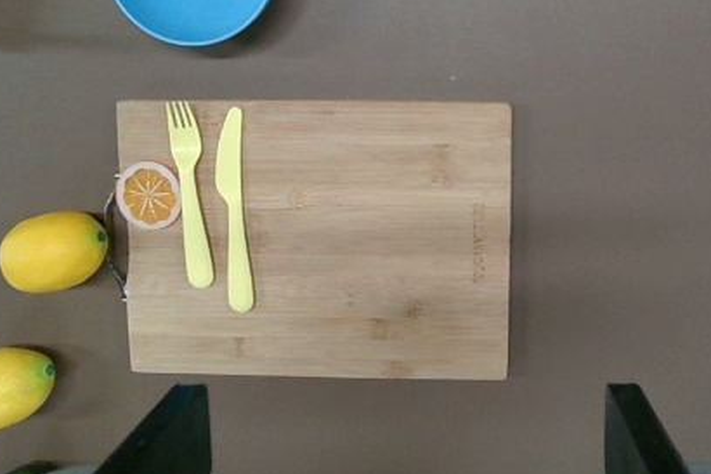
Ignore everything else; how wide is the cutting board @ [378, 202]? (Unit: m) 0.323 metres
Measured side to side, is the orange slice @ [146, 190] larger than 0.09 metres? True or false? false
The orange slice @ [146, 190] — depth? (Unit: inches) 22.2 inches
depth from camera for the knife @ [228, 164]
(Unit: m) 0.559 metres
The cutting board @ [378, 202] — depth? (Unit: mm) 563 millimetres
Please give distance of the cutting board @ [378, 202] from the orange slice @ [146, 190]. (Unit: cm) 19.6 centimetres
